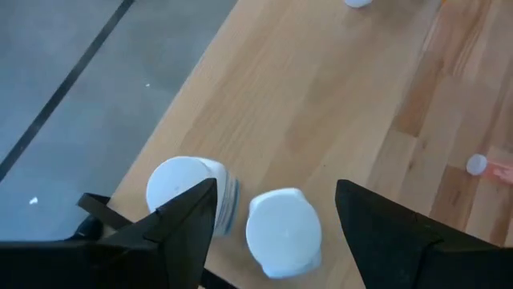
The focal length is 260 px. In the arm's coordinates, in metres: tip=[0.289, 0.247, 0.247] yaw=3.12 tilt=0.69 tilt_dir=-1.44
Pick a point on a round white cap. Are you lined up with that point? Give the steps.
Round white cap: pixel (478, 163)
Going straight down, the gripper lands at: (284, 201)
Error right in the picture ≈ 0.256 m
Error up in the picture ≈ 0.074 m
Picture right, in the arm's axes = (cos(yaw), sin(yaw)) = (cos(3.12), sin(3.12)) = (-1.000, 0.022)
Picture up, in the arm's axes = (-sin(yaw), cos(yaw)) = (-0.022, -1.000)
Move = error right * picture right + error up * picture up = 0.256 * (-1.000, 0.022) + 0.074 * (-0.022, -1.000) = (-0.258, -0.068) m
Goal = tip + move = (0.289, 0.247) + (-0.258, -0.068) = (0.031, 0.179) m
Distance to move = sqrt((-0.258)^2 + (-0.068)^2) = 0.267 m
Lined up (within 0.02 m)? 0.267 >= 0.02, so no
